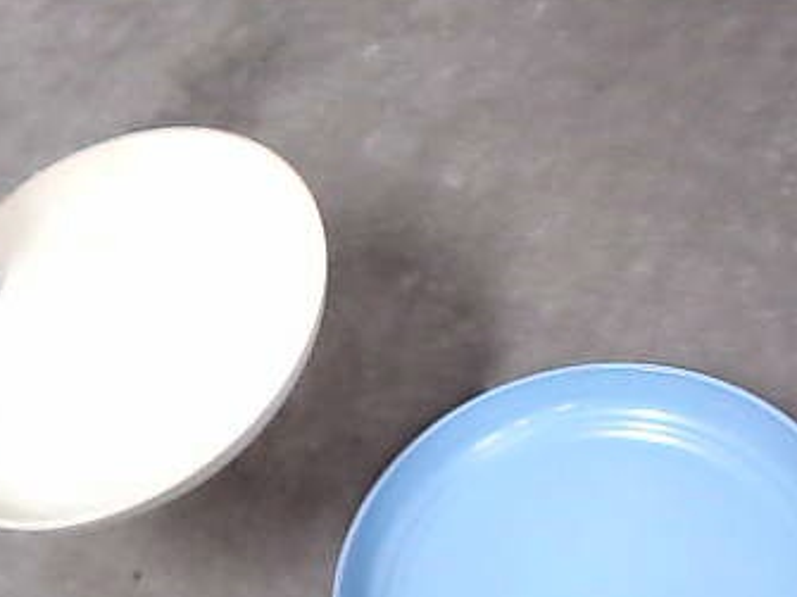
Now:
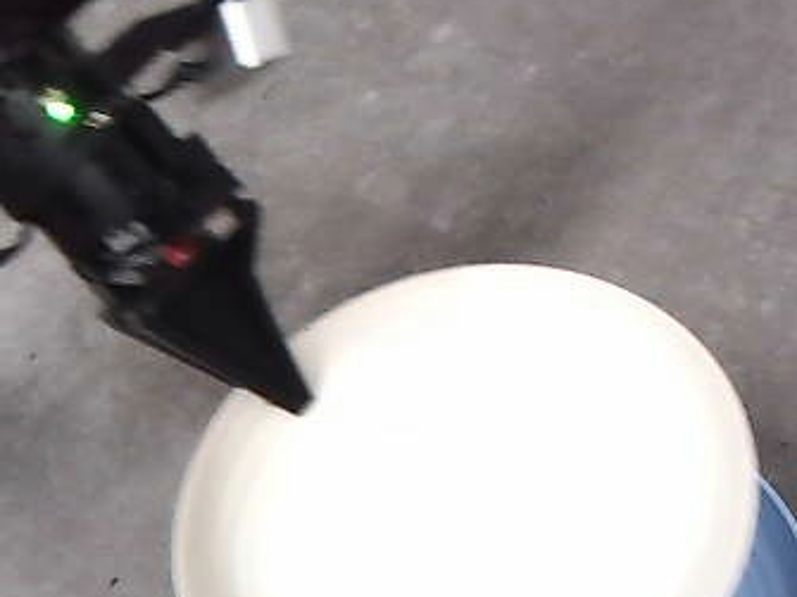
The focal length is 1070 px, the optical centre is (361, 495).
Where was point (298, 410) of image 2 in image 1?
moved
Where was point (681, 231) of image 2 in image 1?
[707, 169]
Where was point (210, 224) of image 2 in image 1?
moved
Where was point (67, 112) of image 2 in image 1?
moved
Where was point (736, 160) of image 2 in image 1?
[762, 88]
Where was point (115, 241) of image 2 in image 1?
moved
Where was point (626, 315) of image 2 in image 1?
moved
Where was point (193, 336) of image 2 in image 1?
moved
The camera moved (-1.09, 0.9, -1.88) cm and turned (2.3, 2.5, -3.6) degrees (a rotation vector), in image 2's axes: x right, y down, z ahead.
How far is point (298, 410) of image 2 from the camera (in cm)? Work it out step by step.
Match in image 1: it moved, so can't triangulate
Estimated depth: about 40.2 cm
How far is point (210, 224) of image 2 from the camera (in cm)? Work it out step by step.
Match in image 1: it moved, so can't triangulate
Estimated depth: about 35.0 cm
